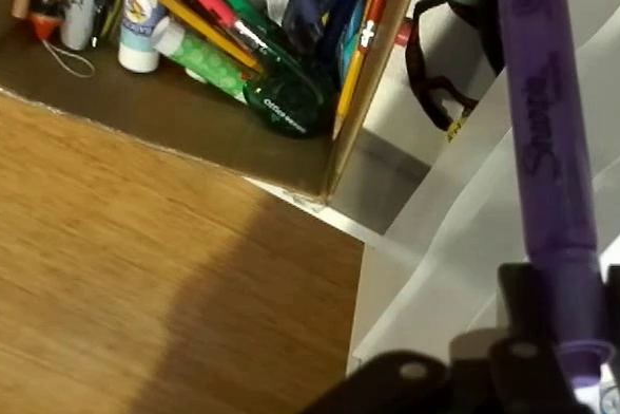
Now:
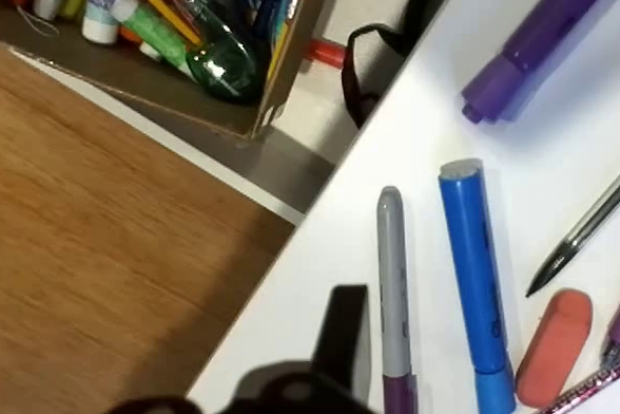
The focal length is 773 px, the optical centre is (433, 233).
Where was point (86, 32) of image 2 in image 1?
[123, 59]
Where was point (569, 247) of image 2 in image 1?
out of view
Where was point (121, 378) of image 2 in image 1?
[166, 301]
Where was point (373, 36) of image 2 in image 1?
[443, 8]
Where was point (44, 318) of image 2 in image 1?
[83, 245]
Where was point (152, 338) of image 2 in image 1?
[194, 263]
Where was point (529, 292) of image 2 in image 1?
out of view
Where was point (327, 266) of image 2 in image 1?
out of view
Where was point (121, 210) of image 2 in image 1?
hidden
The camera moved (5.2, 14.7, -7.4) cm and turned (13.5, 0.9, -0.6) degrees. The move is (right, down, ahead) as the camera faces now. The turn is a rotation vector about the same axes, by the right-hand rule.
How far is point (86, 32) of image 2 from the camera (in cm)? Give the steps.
Match in image 1: (123, 59)
Lens distortion: small
Corrected for the turn = (123, 59) rotated by (-13.5, -0.9, 0.6) degrees = (118, 240)
Disparity in y = 240 − 32 = 208 px
Pixels from centre = 240 − 233 = 7 px
Depth = (focal length × move down − pixels from centre × move ahead) / disparity = (773 × 14.7 − 7 × (-7.4)) / 208 = (11363.1 − (-51.8)) / 208 = 11414.9 / 208 = 54.9 cm
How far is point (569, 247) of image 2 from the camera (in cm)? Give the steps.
Match in image 1: out of view, so can't triangulate
Depth ≈ 34.9 cm
